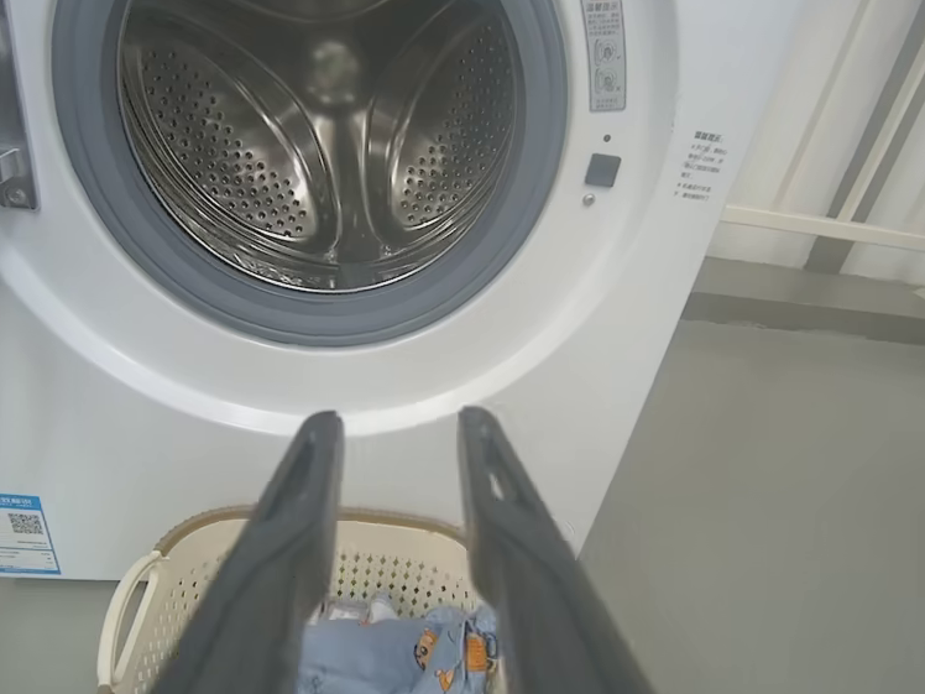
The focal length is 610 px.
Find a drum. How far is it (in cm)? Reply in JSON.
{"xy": [330, 135], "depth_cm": 44.4}
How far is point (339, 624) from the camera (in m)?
0.480
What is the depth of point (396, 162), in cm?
44.3
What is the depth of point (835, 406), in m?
1.063
